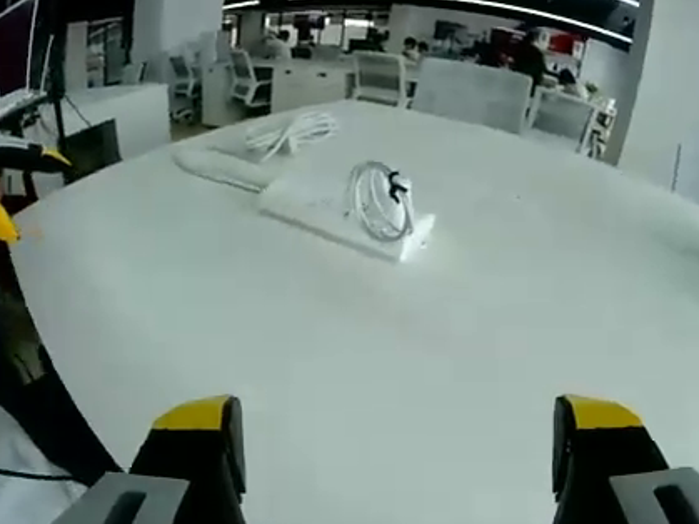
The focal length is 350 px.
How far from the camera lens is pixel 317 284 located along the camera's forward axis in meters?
0.325

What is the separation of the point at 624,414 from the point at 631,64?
3151 millimetres

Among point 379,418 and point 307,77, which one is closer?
point 379,418

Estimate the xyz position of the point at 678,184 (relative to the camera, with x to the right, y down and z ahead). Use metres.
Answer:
(2.370, -0.563, 1.694)

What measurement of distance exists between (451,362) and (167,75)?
16.218 feet

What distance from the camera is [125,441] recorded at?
0.179 metres

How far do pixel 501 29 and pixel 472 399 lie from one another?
5351mm

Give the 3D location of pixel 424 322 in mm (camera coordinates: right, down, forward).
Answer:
(62, 51, 287)

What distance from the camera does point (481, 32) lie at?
4.117 meters

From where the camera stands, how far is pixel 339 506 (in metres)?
0.162

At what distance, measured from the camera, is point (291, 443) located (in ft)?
0.643

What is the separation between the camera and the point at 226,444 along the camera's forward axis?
0.085 m

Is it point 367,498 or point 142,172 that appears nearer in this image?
point 367,498

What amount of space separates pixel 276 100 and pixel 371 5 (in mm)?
2833

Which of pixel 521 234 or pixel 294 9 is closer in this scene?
pixel 521 234

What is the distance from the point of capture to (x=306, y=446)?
0.195m

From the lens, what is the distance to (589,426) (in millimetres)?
73

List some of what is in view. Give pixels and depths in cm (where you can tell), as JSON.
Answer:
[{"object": "charger", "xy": [411, 227]}, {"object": "strip", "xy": [301, 201], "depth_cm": 44.2}]
